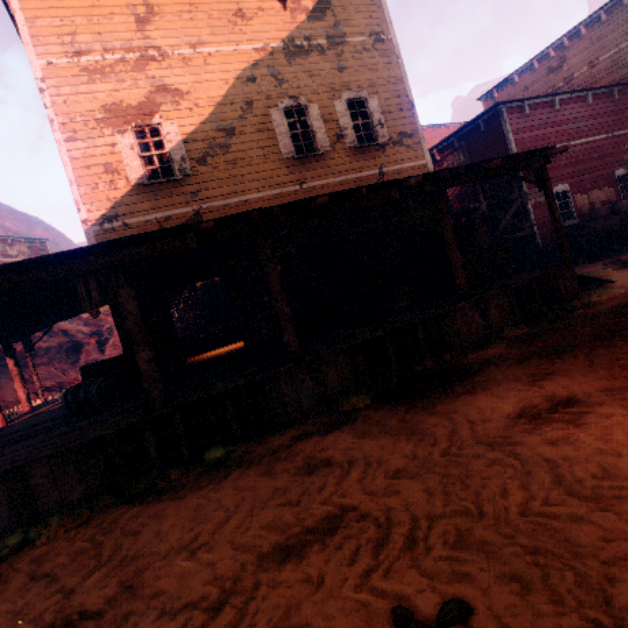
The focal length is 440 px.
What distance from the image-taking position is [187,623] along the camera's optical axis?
340 cm

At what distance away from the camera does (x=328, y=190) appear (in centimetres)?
1248

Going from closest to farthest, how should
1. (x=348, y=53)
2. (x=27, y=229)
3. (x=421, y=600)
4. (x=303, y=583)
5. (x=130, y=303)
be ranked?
(x=421, y=600) → (x=303, y=583) → (x=130, y=303) → (x=348, y=53) → (x=27, y=229)

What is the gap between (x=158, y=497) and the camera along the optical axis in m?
6.18

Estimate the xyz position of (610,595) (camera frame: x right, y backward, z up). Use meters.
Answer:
(1.70, -2.46, -1.61)

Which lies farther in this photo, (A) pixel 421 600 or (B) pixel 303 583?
(B) pixel 303 583

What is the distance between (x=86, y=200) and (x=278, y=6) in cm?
767

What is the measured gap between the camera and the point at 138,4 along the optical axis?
11004 mm

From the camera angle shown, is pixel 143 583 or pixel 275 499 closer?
pixel 143 583

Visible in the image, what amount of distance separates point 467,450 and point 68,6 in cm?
1298

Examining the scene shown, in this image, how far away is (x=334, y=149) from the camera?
41.3ft

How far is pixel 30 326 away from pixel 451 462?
1533 centimetres

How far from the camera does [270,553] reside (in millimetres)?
3963

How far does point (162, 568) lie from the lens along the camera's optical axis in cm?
428

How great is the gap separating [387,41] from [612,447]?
13.5 meters

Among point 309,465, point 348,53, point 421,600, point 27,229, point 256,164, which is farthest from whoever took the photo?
point 27,229

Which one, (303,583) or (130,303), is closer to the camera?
(303,583)

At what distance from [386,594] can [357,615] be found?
0.24m

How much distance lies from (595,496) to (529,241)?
555 inches

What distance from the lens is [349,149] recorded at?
12752 mm

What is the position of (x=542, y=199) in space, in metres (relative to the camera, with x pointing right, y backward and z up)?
(9.56, -17.73, 4.78)

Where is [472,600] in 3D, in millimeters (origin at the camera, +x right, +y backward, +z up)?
(997, -2741, -1795)

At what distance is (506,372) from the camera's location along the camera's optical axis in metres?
6.87
